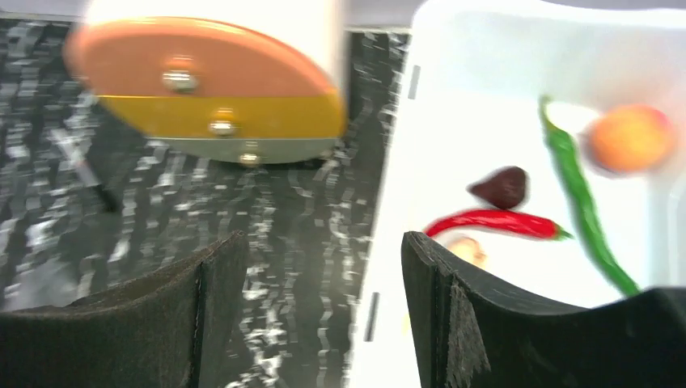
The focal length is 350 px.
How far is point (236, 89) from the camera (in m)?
0.285
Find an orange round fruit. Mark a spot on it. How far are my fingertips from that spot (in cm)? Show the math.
Where the fingertips would meet: at (323, 238), depth ~ 14.9 cm
Orange round fruit: at (632, 141), depth ~ 36.7 cm
Forward = object depth - fingertip depth = 36.7 - 14.9 = 21.8 cm
Right of the fingertips ~ 31.4 cm
Down from the fingertips ~ -7.6 cm
Distance = sqrt(forward**2 + right**2 + down**2) = sqrt(21.8**2 + 31.4**2 + (-7.6)**2) = 39.0 cm
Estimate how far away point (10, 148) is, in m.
0.511
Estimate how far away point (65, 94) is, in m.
0.527
